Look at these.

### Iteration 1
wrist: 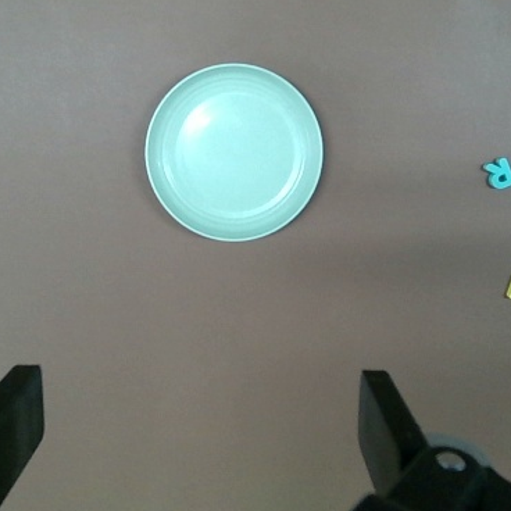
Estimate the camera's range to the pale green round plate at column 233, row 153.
roughly 62.4 cm
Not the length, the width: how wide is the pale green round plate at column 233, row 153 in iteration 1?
roughly 20.1 cm

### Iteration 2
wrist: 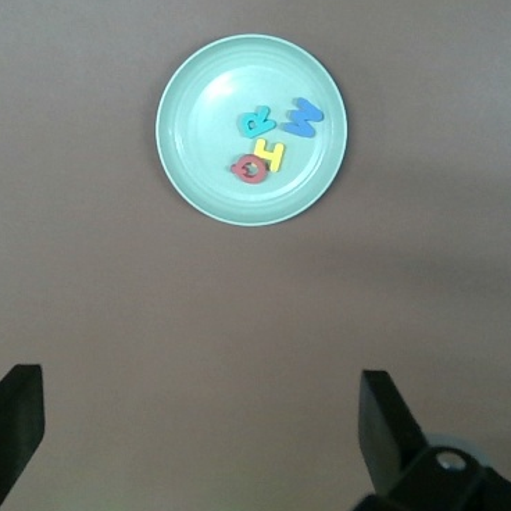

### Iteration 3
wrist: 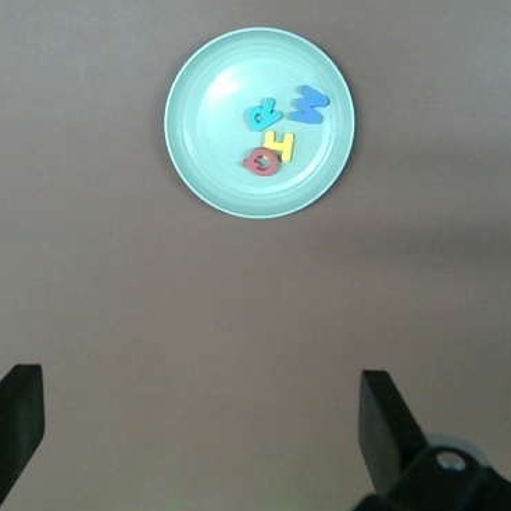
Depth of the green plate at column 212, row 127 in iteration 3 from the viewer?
roughly 58.8 cm
